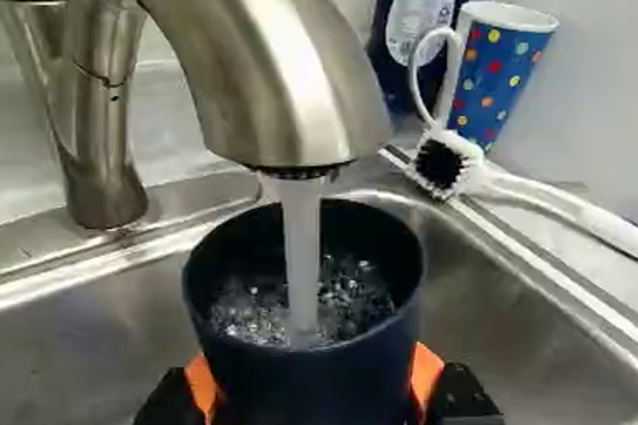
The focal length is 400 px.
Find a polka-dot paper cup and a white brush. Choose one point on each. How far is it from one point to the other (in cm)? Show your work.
Polka-dot paper cup: pixel (499, 40), depth ≈ 34.7 cm
White brush: pixel (451, 165), depth ≈ 37.1 cm
Difference in the image plane ≈ 10.8 cm
Depth difference = 37.1 - 34.7 = 2.4 cm
Straight-line distance = √(difference in the image plane² + depth difference²) = √(10.8² + 2.4²) = 11.1 cm
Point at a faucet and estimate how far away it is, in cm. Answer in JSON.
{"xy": [281, 78], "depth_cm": 9.6}
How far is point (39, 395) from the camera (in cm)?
31.1
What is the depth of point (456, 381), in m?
0.14
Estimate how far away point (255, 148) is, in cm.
10.0
